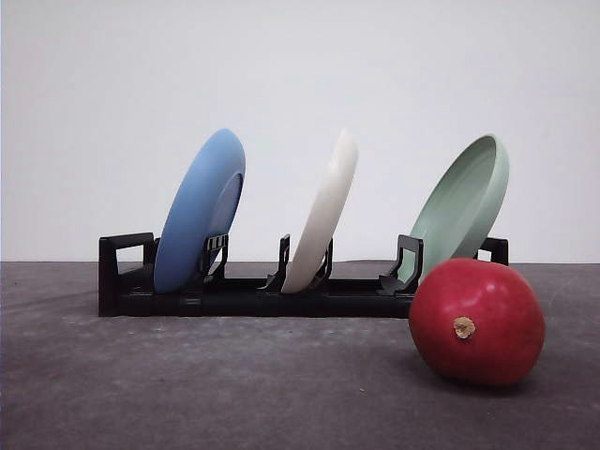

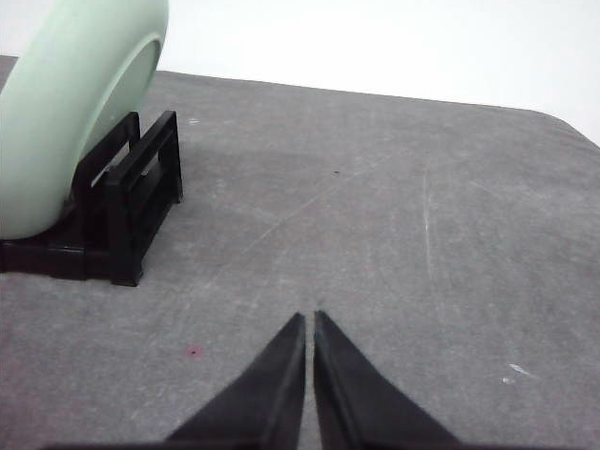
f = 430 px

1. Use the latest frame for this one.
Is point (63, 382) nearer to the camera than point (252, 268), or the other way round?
point (63, 382)
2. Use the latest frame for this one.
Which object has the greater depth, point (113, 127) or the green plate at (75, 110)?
point (113, 127)
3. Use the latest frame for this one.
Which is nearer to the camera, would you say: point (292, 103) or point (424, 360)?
point (424, 360)
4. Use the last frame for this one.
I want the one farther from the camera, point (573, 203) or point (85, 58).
point (573, 203)
